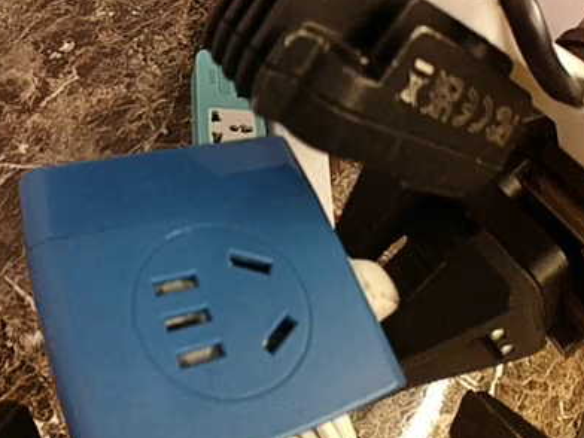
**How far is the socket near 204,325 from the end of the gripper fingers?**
Estimated at 1.2 in.

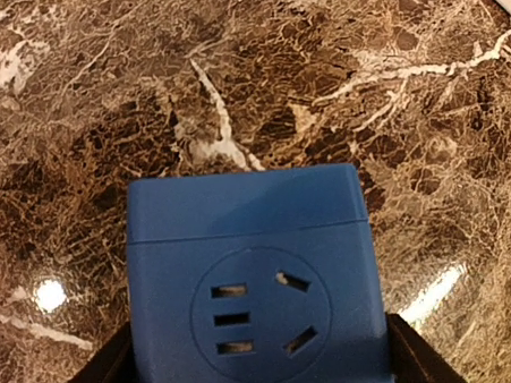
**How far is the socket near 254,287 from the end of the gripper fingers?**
Estimated at 1.0 in.

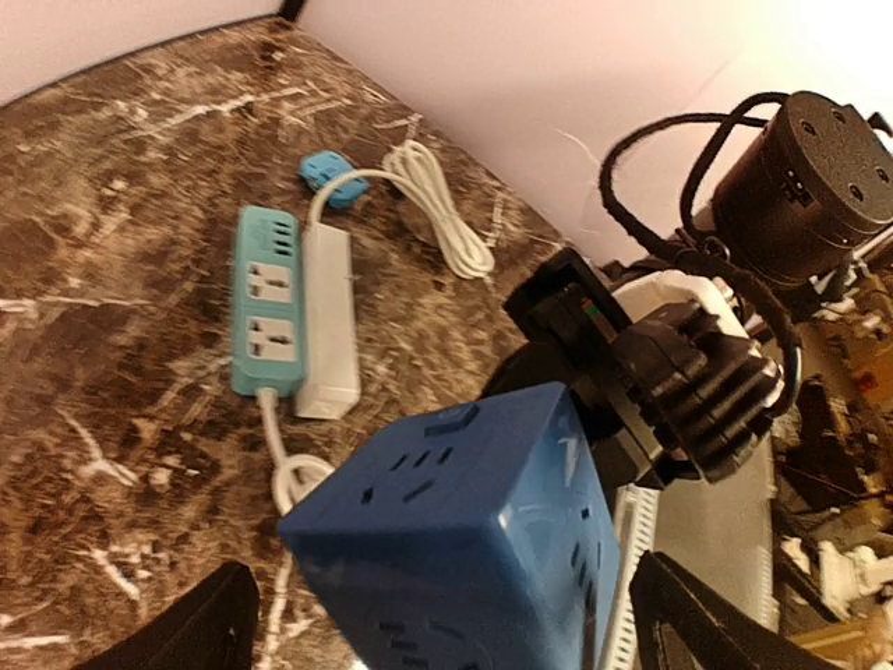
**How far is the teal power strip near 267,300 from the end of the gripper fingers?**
Estimated at 11.4 in.

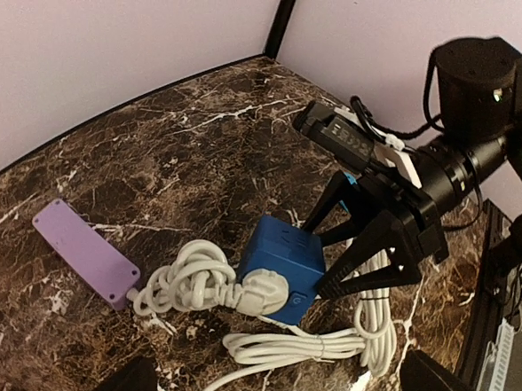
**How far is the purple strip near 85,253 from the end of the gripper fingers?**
Estimated at 11.9 in.

